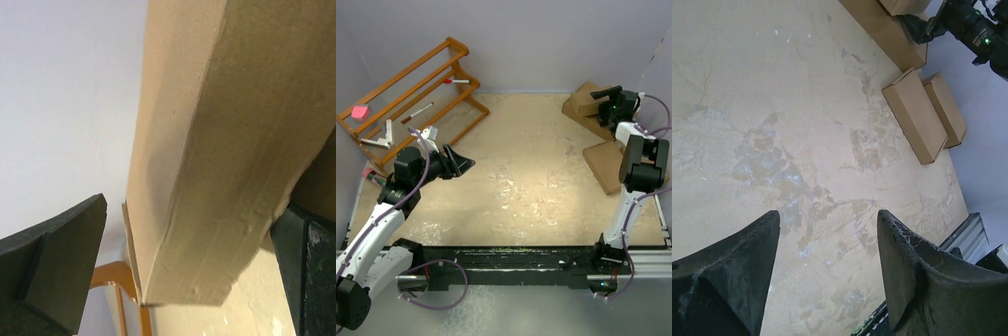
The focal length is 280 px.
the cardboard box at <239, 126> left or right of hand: right
